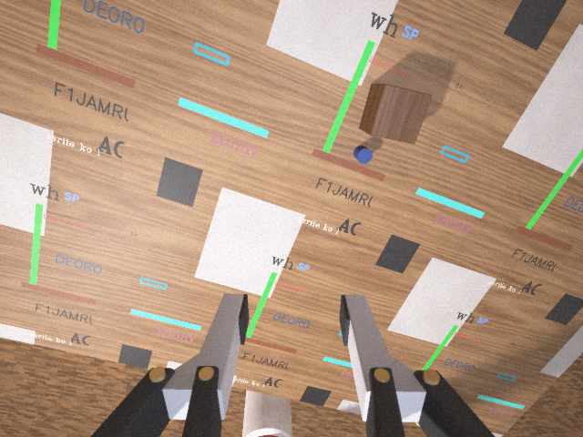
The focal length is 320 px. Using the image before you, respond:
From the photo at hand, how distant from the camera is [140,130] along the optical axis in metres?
0.35

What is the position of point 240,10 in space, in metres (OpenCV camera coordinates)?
(-0.051, -0.205, 0.314)

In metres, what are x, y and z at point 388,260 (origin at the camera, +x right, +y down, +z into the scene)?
(0.134, 0.059, 0.440)

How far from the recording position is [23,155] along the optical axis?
0.36 meters

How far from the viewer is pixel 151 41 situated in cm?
32.0

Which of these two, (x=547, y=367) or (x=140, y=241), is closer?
(x=140, y=241)

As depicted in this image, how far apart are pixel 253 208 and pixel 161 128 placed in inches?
5.42

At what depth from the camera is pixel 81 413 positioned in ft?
5.06

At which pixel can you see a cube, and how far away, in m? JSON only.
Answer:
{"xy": [394, 112], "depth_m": 0.313}

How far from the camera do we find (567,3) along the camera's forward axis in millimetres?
326

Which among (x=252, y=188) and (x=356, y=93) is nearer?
(x=356, y=93)

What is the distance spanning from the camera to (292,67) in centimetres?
33.7

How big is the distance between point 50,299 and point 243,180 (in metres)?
0.32

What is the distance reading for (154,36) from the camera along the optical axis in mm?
319

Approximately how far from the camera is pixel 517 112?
0.37 metres

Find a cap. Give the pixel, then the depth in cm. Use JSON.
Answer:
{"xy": [363, 154], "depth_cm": 35.8}

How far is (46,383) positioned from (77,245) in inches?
60.05

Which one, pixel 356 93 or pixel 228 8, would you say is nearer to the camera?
pixel 228 8

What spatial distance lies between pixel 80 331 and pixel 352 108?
0.48m
